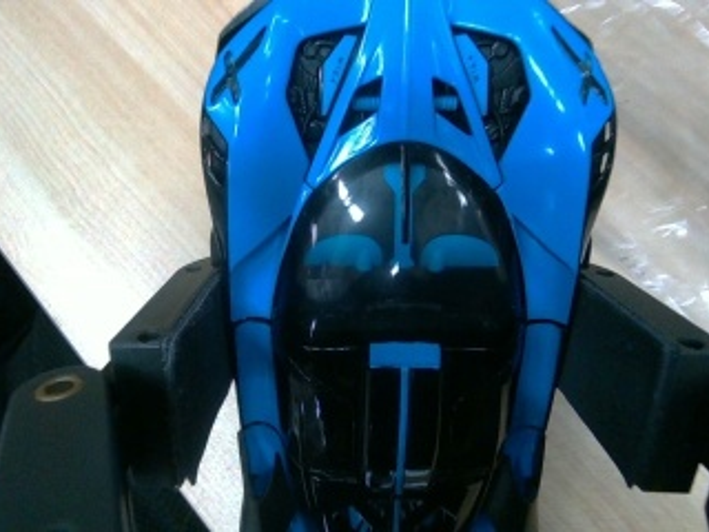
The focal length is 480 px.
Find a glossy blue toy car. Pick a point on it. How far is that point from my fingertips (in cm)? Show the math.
Where the fingertips would meet: pixel (380, 293), depth ≈ 11.2 cm
Glossy blue toy car: pixel (410, 131), depth ≈ 7.1 cm
Ahead = object depth − fingertip depth = 7.1 − 11.2 = -4.1 cm
Right of the fingertips ≈ 0.1 cm
Down from the fingertips ≈ -2.6 cm
Distance = √(ahead² + right² + down²) = √((-4.1)² + 0.1² + (-2.6)²) = 4.9 cm
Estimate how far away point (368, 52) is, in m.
0.07
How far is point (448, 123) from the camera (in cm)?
7.1
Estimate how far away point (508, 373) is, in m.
0.08
